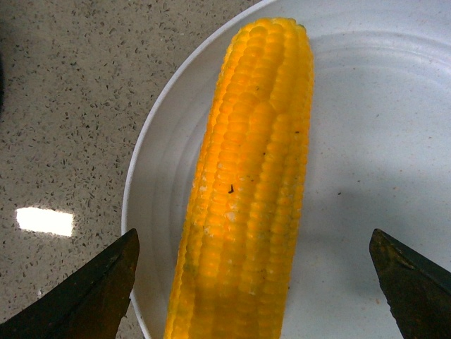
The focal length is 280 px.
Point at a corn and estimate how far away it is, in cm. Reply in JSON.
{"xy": [229, 291], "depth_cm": 9.6}
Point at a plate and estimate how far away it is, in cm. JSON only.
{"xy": [379, 166], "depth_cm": 13.6}
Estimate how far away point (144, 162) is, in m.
0.13
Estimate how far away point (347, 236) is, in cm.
13.7
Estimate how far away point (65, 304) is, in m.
0.07
